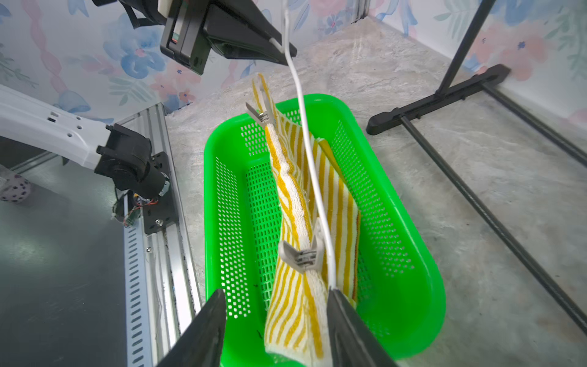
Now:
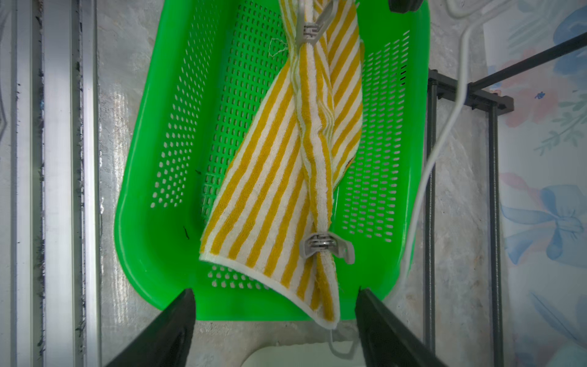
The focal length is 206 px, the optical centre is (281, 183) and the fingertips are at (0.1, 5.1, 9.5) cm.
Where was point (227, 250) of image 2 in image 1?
[275, 336]
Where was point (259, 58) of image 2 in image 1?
[269, 192]
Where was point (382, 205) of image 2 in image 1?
[394, 240]
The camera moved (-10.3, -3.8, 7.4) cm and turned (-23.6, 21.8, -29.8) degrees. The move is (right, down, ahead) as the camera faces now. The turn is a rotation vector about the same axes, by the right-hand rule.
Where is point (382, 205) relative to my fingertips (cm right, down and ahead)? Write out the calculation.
Same point in image 1: (394, 240)
Lens distortion: small
Without the rotation = (394, 240) rotated by (23.6, -21.8, 29.8) degrees = (289, 178)
Disparity in x = 289 - 382 = -93 px
Pixels from centre = 289 - 281 = 8 px
Depth = (focal length · move right - pixels from centre · move ahead) / disparity = (206 · (-10.3) - 8 · 7.4) / (-93) = (-2121.8 - 59.2) / (-93) = -2181 / (-93) = 23.5 cm
Right of the camera ≈ 11.6 cm
Down from the camera ≈ 2.4 cm
Offset = (right, down, depth) - fingertips = (11.6, 2.4, 23.5) - (0.1, 5.1, 9.5) = (11.5, -2.7, 14.0) cm
Between the fingers? no
